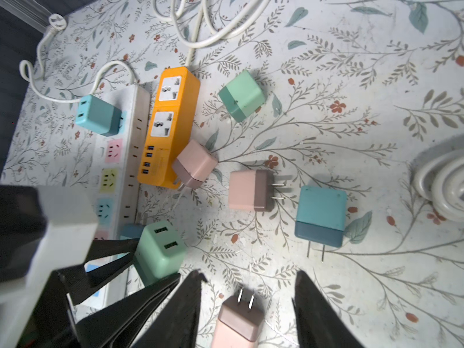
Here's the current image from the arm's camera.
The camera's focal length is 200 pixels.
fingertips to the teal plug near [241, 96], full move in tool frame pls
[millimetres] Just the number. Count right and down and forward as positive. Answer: -11, -58, 182
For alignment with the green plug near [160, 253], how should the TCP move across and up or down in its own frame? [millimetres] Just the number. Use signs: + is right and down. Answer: -75, 43
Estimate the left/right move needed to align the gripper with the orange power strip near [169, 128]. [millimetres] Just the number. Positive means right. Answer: -108
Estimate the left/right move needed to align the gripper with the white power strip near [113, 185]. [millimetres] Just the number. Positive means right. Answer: -196
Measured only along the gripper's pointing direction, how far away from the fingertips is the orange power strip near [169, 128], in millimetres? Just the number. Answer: 194
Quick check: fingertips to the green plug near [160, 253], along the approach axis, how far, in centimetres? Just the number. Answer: 5.5
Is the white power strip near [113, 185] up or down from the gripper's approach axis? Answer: down
